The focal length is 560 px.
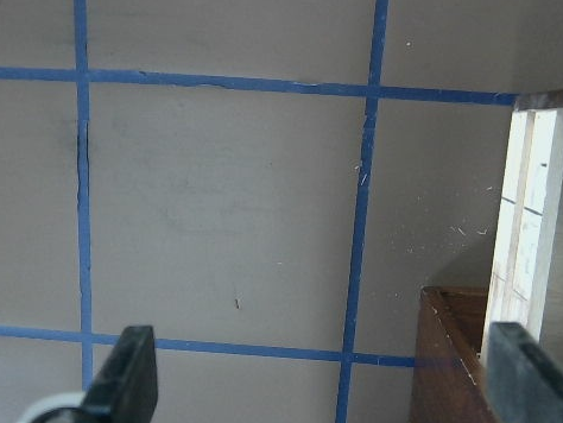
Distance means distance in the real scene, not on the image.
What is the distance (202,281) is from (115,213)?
3.76 inches

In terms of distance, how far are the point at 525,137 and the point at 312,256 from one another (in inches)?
8.43

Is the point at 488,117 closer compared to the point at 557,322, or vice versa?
the point at 557,322

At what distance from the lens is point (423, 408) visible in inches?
18.25

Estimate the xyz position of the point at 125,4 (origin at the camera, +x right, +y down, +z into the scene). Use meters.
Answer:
(-0.125, -0.165, 0.438)

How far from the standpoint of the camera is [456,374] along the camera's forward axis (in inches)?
14.75

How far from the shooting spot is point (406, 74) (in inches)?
17.41

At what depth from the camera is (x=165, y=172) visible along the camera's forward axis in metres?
0.470

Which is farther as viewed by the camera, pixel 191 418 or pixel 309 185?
pixel 191 418

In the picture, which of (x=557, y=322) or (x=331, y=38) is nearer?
(x=557, y=322)

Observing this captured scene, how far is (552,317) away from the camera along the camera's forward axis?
1.181ft

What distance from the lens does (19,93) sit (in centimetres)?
45.9

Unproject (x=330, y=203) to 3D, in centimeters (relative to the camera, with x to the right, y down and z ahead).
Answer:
(4.2, -0.7, 47.1)

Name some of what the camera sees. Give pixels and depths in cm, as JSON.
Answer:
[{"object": "drawer", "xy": [533, 209], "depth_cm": 30.4}, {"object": "dark brown cabinet", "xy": [451, 386], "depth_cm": 38.3}]

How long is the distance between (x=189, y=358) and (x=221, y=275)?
0.284 ft

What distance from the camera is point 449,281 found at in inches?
19.00

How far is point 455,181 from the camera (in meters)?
0.462

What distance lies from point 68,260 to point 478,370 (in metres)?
0.347
